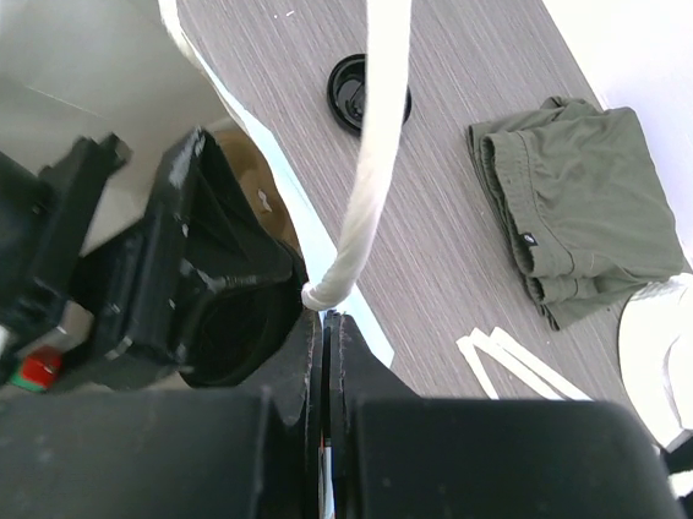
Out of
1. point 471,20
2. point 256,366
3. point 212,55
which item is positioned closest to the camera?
point 256,366

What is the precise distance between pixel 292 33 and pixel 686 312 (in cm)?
52.7

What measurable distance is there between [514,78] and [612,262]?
10.18 inches

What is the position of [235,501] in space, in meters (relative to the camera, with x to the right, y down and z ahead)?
(-0.008, 0.018, 0.034)

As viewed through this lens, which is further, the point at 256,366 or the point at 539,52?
the point at 539,52

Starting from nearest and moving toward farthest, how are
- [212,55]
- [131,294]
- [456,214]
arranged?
[131,294] < [212,55] < [456,214]

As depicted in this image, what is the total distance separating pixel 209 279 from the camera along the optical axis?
16.7 centimetres

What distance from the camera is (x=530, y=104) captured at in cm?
59.6

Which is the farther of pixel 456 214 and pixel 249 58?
pixel 456 214

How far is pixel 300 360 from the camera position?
101mm

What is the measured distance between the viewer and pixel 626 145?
22.36 inches

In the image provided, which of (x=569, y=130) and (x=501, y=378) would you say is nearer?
(x=501, y=378)

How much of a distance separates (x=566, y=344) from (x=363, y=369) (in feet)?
1.597

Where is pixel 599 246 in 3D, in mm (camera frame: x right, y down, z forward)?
(264, -13, 502)

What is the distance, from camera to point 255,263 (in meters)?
0.209

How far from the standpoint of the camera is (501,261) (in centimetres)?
51.7

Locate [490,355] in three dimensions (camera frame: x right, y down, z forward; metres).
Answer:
(0.144, 0.097, 0.482)

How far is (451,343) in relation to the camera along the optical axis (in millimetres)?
471

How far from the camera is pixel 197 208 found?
0.182 meters

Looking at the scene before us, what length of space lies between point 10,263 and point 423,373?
1.233 ft

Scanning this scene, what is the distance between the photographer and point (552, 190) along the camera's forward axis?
1.755 ft

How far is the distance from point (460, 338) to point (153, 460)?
46.7 centimetres

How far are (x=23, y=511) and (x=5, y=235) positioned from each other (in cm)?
13.1
